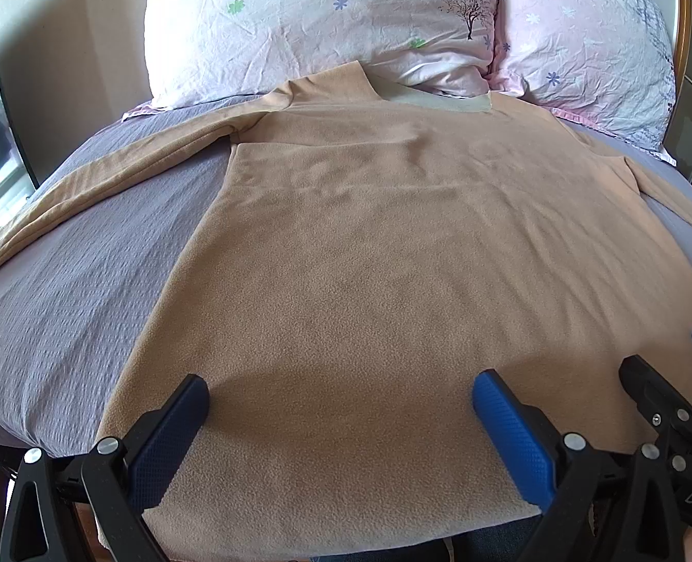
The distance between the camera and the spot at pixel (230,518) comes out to 79 millimeters.
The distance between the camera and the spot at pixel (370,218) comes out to 164 millimeters.
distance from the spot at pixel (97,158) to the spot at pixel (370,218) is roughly 388 millimeters
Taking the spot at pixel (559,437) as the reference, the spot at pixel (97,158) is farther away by 234 millimeters.
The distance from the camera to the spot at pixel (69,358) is 118 millimeters.
